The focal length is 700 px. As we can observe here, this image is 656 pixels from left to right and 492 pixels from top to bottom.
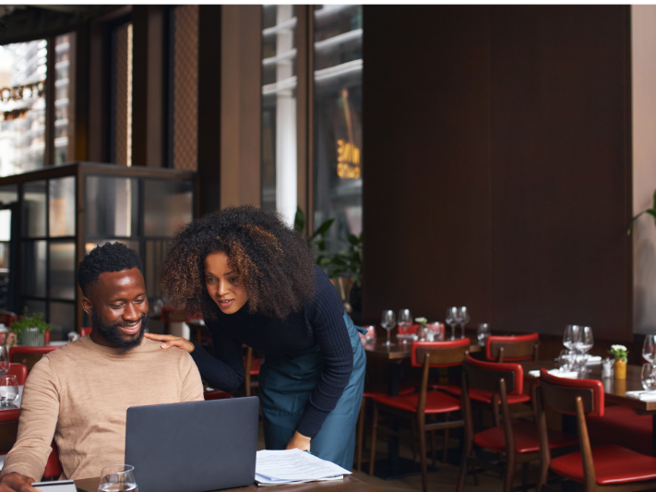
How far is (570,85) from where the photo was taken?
4.61 m

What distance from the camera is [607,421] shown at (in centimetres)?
358

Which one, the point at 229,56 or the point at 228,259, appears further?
the point at 229,56

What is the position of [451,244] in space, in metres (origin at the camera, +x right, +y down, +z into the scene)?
(0.96, -0.01, 5.38)

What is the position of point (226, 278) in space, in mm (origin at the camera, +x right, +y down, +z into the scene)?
(-257, 82, 1767)

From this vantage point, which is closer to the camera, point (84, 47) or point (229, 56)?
point (229, 56)

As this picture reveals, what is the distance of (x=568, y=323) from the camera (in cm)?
460

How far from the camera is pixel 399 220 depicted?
5.80 metres

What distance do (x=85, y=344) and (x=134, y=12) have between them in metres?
7.81

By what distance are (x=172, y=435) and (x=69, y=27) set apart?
944 cm

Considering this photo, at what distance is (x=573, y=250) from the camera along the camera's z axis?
15.0 feet

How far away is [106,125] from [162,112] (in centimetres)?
120

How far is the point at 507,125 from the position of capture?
5001 mm

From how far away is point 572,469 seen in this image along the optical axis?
108 inches

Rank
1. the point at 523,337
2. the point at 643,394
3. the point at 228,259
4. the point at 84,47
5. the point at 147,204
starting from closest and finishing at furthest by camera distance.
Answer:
the point at 228,259 < the point at 643,394 < the point at 523,337 < the point at 147,204 < the point at 84,47

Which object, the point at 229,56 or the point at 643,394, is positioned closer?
the point at 643,394

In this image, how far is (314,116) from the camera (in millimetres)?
7569

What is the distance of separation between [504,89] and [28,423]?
4.27 m

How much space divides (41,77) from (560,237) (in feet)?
26.5

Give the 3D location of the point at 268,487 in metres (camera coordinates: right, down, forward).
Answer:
(-0.12, 0.49, 1.42)

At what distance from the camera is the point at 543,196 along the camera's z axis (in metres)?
4.76

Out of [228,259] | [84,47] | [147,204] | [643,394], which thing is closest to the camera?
[228,259]

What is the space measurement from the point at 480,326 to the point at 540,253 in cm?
71
